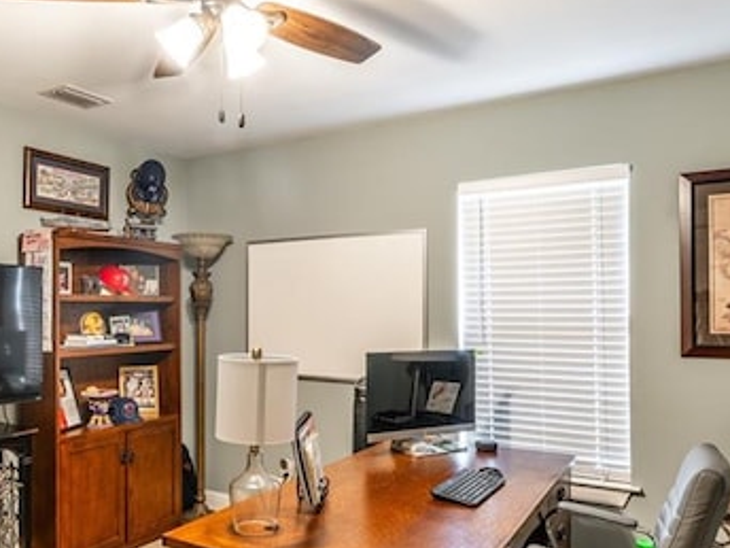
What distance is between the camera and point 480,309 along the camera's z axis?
356 cm

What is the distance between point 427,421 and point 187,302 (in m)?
2.19

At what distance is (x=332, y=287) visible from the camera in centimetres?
395

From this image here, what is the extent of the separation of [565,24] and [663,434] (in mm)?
1876

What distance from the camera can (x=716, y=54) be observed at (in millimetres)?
2998

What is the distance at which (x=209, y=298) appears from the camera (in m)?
4.36

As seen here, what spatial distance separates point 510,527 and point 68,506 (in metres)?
2.35

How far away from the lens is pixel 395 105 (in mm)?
3517

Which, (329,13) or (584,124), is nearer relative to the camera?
(329,13)

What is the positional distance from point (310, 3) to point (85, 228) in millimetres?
2043

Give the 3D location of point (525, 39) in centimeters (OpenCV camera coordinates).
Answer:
(63, -94, 274)

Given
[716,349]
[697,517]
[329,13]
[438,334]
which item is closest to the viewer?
[697,517]

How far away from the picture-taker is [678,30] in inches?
107

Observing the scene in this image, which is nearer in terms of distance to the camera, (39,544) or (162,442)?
(39,544)

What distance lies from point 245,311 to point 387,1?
2.45 metres

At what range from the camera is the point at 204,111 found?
11.5 ft

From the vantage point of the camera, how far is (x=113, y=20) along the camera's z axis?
2.36 metres

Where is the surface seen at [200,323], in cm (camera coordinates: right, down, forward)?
(-117, 36, 437)

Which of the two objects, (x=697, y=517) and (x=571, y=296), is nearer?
(x=697, y=517)

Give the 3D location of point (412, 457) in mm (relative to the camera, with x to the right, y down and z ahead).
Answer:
(194, 797, 2754)

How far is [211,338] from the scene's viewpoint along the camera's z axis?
4.42m

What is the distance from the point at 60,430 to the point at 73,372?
58cm

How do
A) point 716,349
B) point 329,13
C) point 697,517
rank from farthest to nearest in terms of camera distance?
point 716,349 → point 329,13 → point 697,517
